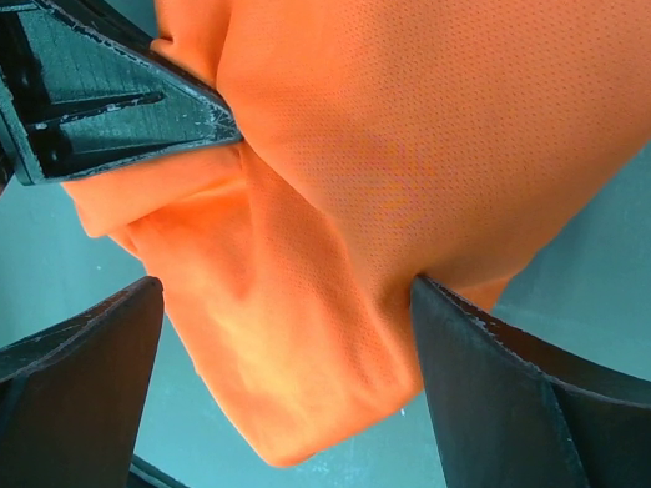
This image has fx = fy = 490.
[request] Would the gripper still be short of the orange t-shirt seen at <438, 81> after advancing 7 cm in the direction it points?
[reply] No.
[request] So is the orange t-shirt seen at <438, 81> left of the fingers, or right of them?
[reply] Right!
